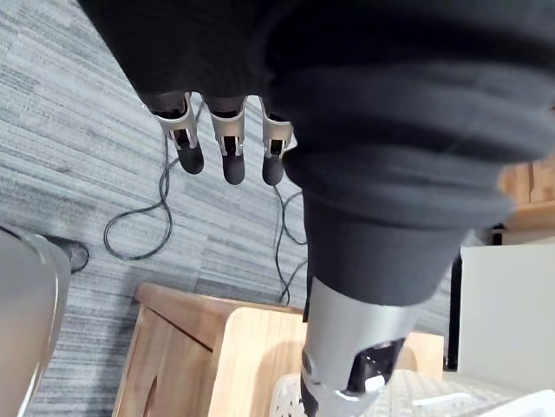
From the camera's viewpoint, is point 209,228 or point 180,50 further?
point 209,228

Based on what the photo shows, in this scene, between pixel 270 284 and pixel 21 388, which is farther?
pixel 270 284

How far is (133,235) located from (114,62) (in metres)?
0.385

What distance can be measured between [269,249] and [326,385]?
0.691m

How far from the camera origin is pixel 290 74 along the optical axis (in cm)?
5.0

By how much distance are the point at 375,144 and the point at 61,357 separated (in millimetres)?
673

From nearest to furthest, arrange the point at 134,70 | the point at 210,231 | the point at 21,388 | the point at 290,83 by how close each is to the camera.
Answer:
the point at 290,83 → the point at 134,70 → the point at 21,388 → the point at 210,231

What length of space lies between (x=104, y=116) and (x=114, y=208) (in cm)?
19.6

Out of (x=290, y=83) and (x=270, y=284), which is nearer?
(x=290, y=83)

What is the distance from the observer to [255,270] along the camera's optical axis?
725 mm

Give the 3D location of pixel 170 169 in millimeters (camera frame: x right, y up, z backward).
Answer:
(-272, 114, -627)

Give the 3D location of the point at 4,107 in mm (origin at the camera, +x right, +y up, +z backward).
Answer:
(-512, 202, -471)

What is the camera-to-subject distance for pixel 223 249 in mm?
680

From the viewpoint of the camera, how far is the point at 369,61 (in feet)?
0.142

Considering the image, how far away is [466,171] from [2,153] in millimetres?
688

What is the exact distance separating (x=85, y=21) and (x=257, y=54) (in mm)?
758

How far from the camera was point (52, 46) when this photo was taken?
52.0cm

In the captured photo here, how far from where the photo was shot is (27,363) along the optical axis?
18.0 cm

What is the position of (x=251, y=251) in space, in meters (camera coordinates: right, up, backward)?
(-0.092, -0.095, -0.724)

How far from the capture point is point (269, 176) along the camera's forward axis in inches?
7.43

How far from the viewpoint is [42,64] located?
1.669 ft

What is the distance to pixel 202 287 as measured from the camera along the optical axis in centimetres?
64.1

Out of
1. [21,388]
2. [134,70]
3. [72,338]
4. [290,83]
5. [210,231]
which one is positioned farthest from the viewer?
[210,231]
